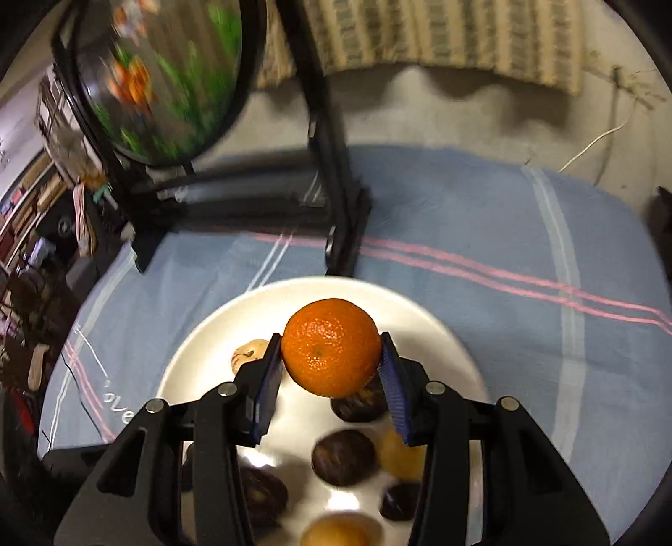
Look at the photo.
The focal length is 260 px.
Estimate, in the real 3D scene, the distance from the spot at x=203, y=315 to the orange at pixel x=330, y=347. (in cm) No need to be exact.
21 centimetres
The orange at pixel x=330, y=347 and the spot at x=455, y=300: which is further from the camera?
the spot at x=455, y=300
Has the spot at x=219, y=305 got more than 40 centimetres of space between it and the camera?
no
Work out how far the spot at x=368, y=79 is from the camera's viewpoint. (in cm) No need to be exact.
62 centimetres
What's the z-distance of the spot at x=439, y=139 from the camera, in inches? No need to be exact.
28 inches
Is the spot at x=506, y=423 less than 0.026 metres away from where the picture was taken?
no
